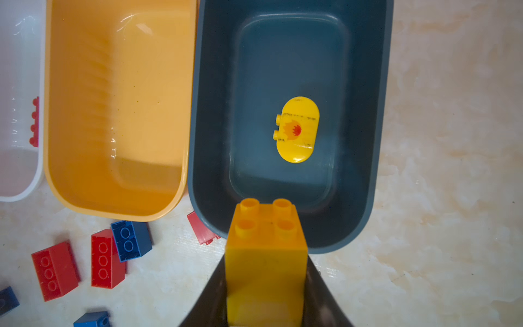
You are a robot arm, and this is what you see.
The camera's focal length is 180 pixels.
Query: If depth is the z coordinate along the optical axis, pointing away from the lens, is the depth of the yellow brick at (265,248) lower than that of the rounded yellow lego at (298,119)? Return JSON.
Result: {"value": "yes"}
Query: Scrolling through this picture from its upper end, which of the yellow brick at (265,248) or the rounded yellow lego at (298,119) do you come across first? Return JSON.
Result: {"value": "the rounded yellow lego"}
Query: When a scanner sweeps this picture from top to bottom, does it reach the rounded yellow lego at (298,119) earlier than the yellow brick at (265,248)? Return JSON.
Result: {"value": "yes"}
